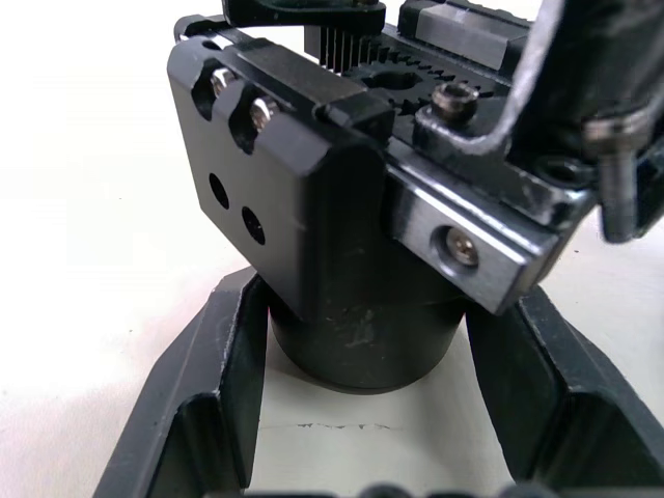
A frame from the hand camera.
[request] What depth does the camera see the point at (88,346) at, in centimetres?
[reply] Approx. 9.1 cm.
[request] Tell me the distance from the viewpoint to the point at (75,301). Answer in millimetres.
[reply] Approx. 99 mm.
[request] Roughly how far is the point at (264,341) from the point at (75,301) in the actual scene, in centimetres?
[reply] Approx. 5.4 cm.
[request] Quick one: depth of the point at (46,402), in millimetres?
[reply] Approx. 82 mm.
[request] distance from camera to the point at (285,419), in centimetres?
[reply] Approx. 8.4 cm.
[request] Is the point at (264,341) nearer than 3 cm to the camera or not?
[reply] No.
